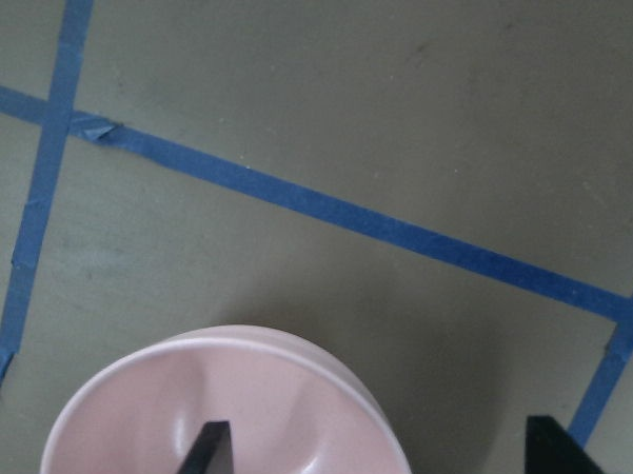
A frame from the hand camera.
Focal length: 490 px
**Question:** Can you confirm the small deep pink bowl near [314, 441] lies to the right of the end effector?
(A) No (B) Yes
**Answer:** A

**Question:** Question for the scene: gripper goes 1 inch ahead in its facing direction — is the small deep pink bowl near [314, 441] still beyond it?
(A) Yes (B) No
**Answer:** A

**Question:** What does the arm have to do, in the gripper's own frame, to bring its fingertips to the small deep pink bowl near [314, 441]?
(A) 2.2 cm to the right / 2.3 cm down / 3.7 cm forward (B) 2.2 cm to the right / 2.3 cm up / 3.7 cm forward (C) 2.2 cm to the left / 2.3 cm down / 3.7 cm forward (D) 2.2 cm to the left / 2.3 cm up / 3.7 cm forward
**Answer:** C

